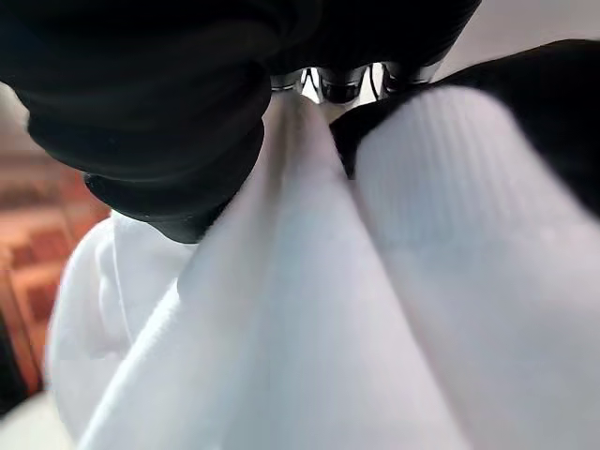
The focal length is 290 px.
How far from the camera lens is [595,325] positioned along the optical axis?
0.185 ft

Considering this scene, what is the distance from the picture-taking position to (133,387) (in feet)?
0.269

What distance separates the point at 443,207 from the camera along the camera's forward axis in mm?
69

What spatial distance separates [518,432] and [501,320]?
23 mm

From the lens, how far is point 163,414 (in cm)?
8.1

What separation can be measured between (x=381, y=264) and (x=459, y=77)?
0.053 m

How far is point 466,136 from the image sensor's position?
70mm

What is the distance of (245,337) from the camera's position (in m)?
0.082

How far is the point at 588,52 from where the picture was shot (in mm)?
64

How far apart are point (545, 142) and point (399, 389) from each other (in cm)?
6.5

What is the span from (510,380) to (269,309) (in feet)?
0.182

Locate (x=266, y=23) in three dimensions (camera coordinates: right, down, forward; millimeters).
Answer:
(-3, -36, 49)

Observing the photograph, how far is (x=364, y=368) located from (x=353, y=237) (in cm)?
3.1

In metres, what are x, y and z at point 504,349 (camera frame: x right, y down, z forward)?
(0.046, 0.023, 0.063)

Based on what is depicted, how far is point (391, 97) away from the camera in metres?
0.084

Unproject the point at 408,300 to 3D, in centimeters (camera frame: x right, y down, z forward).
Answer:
(3.0, 1.5, 7.3)

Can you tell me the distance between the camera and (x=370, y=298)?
7.1 cm

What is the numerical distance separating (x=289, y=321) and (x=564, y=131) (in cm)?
7.8
